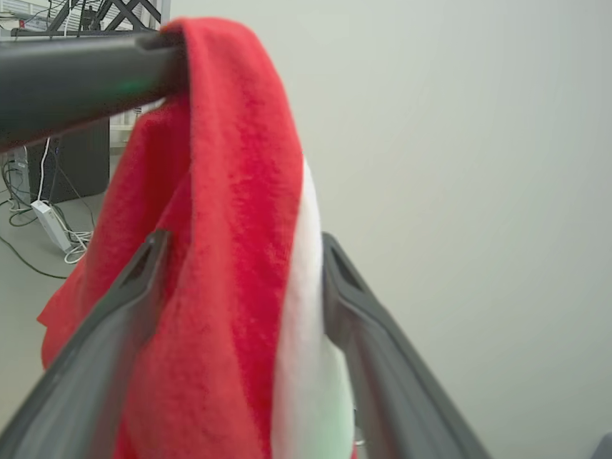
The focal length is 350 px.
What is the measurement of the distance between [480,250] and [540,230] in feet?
0.281

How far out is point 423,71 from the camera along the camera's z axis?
58.5 cm

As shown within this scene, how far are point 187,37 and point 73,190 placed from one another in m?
2.208

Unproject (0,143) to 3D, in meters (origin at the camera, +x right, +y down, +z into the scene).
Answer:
(-0.070, -0.020, 0.068)

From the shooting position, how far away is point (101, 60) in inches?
2.82

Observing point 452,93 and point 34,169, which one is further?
point 34,169

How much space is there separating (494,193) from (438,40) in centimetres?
25.2

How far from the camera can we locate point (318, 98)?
653 millimetres

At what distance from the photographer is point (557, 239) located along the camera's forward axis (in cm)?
58.0

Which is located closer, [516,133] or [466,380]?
[516,133]

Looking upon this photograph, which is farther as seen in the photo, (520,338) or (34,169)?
(34,169)

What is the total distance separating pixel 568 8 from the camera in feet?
1.658

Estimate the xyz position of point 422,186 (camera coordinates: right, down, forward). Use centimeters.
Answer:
(19.2, -7.2, 62.9)

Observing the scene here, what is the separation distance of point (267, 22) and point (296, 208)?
0.684 meters

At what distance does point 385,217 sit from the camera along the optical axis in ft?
2.174

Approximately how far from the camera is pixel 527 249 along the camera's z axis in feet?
1.959

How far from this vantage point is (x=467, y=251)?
0.629m
